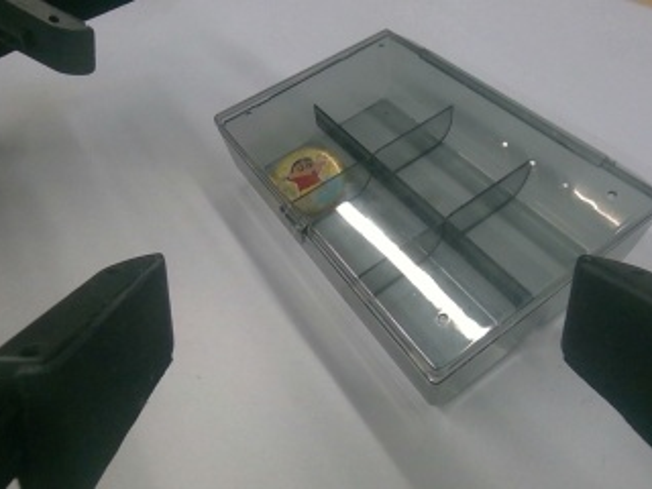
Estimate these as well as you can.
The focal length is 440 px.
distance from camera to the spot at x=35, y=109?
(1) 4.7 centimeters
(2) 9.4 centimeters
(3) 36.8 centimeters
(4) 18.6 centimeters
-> (3)
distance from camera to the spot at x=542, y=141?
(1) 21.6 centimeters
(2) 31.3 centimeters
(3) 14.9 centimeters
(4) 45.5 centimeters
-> (1)
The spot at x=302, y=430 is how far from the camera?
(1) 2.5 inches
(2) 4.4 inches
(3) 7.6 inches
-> (3)
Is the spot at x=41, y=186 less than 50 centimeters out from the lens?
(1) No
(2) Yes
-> (2)
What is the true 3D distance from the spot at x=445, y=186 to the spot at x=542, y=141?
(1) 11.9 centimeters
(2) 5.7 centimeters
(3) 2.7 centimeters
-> (2)
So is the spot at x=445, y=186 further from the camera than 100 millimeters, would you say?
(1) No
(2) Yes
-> (2)
